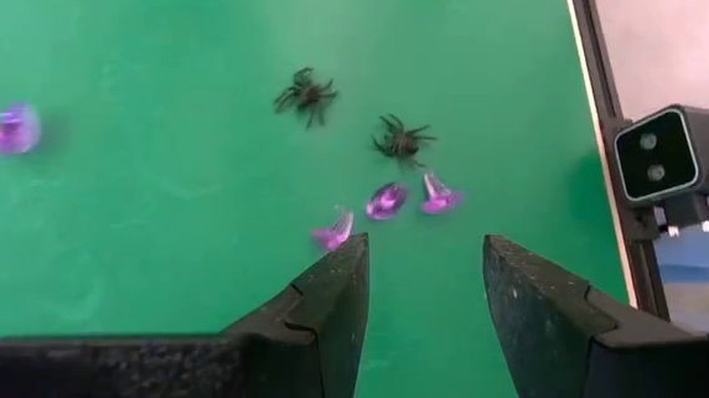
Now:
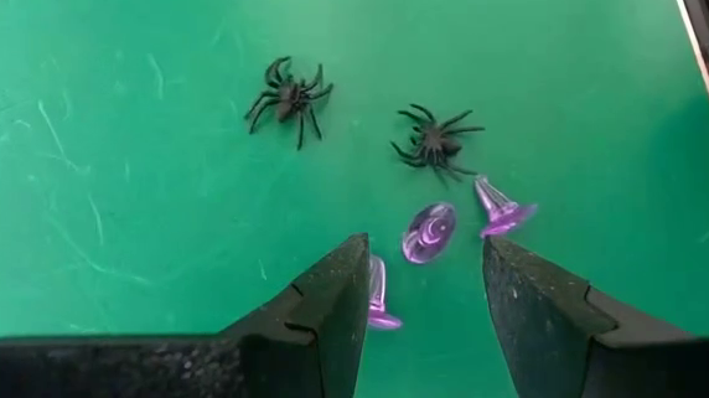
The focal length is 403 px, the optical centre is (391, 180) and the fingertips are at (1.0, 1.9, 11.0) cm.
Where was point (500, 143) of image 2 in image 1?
[447, 151]
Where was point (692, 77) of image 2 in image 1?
[589, 137]
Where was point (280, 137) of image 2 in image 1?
[296, 117]
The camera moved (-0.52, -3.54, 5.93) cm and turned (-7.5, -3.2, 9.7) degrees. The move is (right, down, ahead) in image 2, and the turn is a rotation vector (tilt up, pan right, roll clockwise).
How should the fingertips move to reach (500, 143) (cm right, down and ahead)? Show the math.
In image 1: (447, 151)
Lens distortion: small
With the camera's turn undone = (447, 151) rotated by (7.5, 3.2, -9.7) degrees = (461, 86)
Disparity in y = 86 − 143 = -57 px
Pixels from centre = 86 − 180 = -94 px
Depth = (focal length × move down − pixels from centre × move ahead) / disparity = (403 × (-3.54) − (-94) × 5.93) / (-57) = (-1426.62 − (-557.42)) / (-57) = -869.2 / (-57) = 15.2 cm
Right of the camera = (x − centre x) × depth / focal length = (500 − 391) × 15.2 / 403 = 4.1 cm
Down from the camera = (y − centre y) × depth / focal length = (143 − 180) × 15.2 / 403 = -1.4 cm
From the fingertips = (right, down, depth) − fingertips = (4.1, -1.4, 15.2) − (1.0, 1.9, 11.0) = (3.1, -3.3, 4.2) cm
If I closed now, would that point be between the fingertips? no
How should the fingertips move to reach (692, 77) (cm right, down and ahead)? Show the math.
In image 1: (589, 137)
Lens distortion: small
With the camera's turn undone = (589, 137) rotated by (7.5, 3.2, -9.7) degrees = (609, 44)
Disparity in x = 609 − 692 = -83 px
Pixels from centre = 609 − 391 = 218 px
Depth = (focal length × move right − pixels from centre × move ahead) / disparity = (403 × (-0.52) − 218 × 5.93) / (-83) = (-209.56 − 1292.74) / (-83) = -1502.3 / (-83) = 18.1 cm
Right of the camera ≈ 13.7 cm
Down from the camera ≈ -4.7 cm
From the fingertips = (right, down, depth) − fingertips = (13.7, -4.7, 18.1) − (1.0, 1.9, 11.0) = (12.7, -6.6, 7.1) cm
If I closed now, would that point be between the fingertips? no
